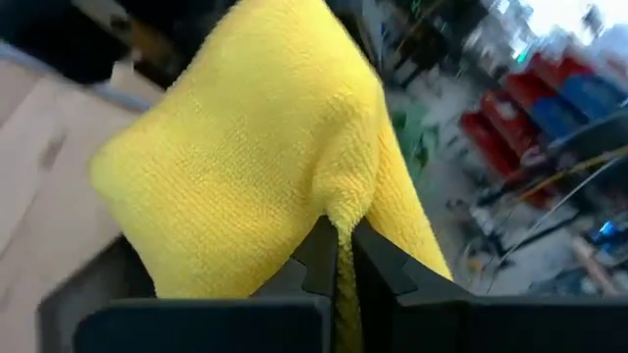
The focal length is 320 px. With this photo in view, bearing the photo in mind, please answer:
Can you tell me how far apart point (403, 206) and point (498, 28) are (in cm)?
392.3

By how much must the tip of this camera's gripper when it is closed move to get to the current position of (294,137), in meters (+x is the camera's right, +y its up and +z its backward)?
(-0.016, 0.033, -0.003)

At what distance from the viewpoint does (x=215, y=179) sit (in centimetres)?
11.9

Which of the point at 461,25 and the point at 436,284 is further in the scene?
the point at 461,25

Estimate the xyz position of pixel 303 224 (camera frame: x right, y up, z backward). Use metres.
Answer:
(-0.003, -0.015, -0.109)

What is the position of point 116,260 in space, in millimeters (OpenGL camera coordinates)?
(-154, -63, -250)

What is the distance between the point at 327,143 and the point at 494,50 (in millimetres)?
3838

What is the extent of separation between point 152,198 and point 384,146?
86mm

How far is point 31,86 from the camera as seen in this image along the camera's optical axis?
0.967ft

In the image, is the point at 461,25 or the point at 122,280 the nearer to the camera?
the point at 122,280

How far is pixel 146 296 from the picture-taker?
24.6 centimetres

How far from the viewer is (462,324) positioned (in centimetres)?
3.8

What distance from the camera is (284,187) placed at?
0.11 metres

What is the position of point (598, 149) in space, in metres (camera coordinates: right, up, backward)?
(1.994, 0.213, -2.193)

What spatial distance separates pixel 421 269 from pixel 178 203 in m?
0.09

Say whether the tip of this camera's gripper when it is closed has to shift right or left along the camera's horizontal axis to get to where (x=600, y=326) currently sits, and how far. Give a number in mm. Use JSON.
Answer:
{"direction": "right", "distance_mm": 22}

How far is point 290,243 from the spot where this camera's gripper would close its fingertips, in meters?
0.02

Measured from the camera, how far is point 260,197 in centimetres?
11.6

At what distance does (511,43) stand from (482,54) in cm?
28.1

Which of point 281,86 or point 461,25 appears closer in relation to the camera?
point 281,86

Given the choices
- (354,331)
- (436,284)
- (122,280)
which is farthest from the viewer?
(122,280)

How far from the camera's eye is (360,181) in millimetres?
98

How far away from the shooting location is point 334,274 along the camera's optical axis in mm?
68

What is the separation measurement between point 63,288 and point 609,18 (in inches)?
144.02

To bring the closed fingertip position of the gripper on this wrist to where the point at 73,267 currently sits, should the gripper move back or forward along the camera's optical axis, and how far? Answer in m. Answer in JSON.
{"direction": "forward", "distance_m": 0.123}

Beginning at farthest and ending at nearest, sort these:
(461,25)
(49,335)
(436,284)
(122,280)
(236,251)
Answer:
(461,25), (122,280), (49,335), (236,251), (436,284)

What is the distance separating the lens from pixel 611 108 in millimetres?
2240
